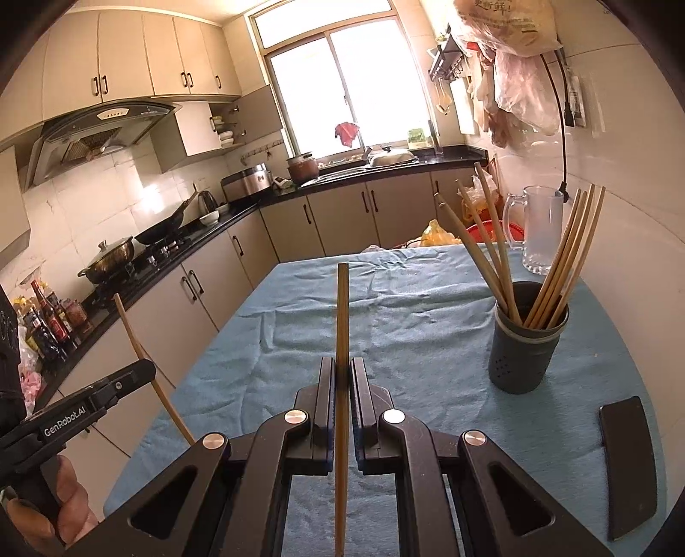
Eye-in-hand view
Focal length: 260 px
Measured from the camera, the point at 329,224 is 1.58 m away.
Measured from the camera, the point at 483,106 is 0.67 m away.
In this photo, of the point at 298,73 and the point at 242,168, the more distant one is the point at 242,168.
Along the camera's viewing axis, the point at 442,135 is 1.48 m out.
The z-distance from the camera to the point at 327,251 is 1.69 m.
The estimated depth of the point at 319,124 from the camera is 1.77 m.
